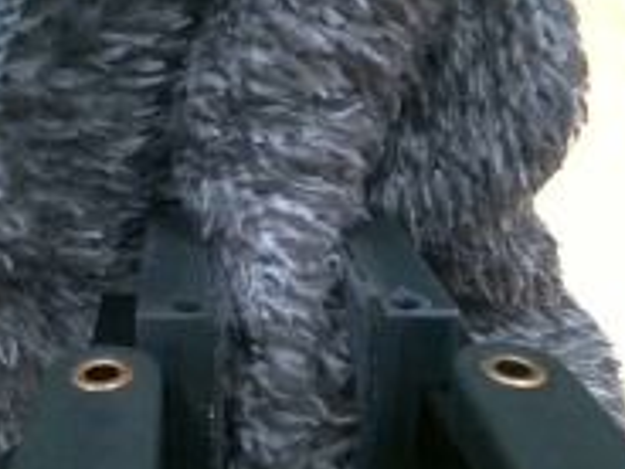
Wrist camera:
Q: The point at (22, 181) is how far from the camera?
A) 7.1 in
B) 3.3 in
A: B
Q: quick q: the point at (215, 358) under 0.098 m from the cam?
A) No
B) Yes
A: B
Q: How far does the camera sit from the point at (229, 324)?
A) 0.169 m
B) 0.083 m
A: B
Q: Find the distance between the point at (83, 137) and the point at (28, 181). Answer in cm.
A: 0.8 cm
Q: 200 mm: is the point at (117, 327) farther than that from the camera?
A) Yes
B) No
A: B
